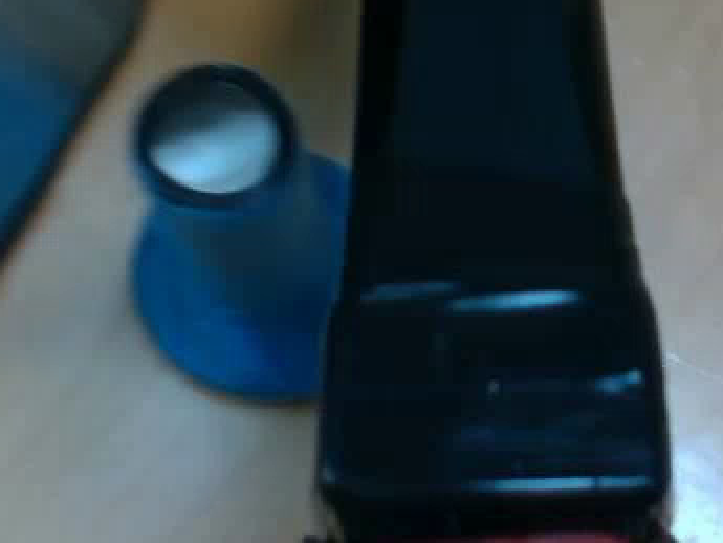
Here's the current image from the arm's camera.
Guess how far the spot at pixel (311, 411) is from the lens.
~0.247m
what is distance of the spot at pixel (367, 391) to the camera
~0.091m
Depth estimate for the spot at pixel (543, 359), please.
~0.091m
